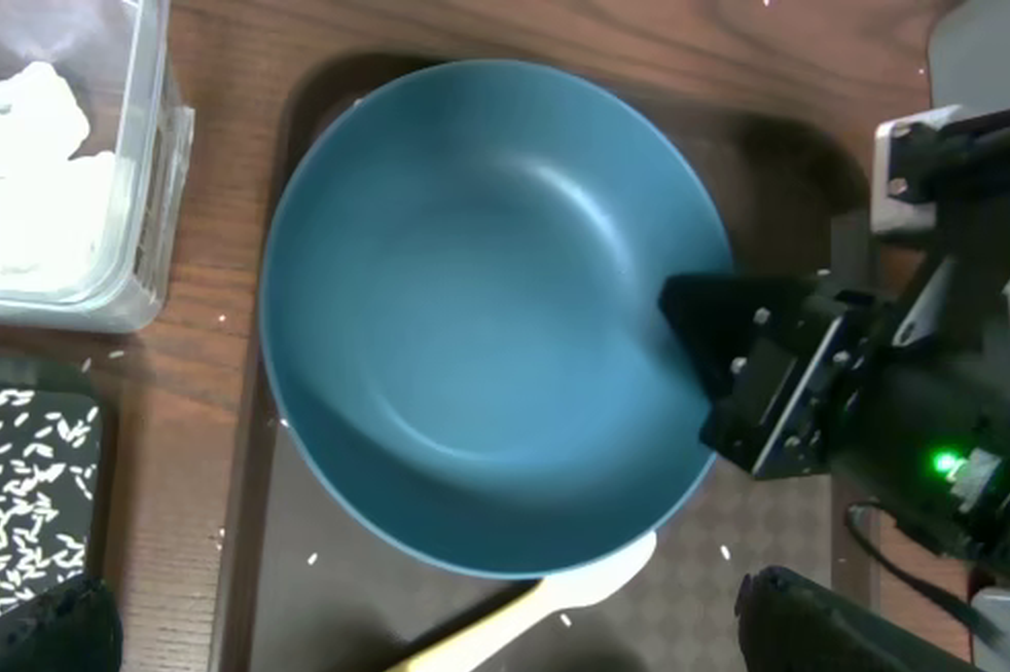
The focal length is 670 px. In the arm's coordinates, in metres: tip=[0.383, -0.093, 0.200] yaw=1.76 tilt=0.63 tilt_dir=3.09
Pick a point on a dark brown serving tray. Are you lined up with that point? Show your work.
Dark brown serving tray: pixel (317, 623)
Going straight down, the gripper lands at: (343, 518)
Error right in the image ≈ -0.010 m
Error up in the image ≈ -0.044 m
Image right, in the arm's axes = (cos(yaw), sin(yaw)) = (cos(1.76), sin(1.76)) = (-0.188, 0.982)
Image up, in the arm's axes = (-sin(yaw), cos(yaw)) = (-0.982, -0.188)
Move = error right × image right + error up × image up = -0.010 × (-0.188, 0.982) + (-0.044) × (-0.982, -0.188) = (0.045, -0.002) m
Goal = tip + move = (0.383, -0.093) + (0.045, -0.002) = (0.428, -0.095) m
Distance to move = √(0.045² + (-0.002)²) = 0.045 m
Lined up (within 0.02 m)? 0.045 ≥ 0.02, so no
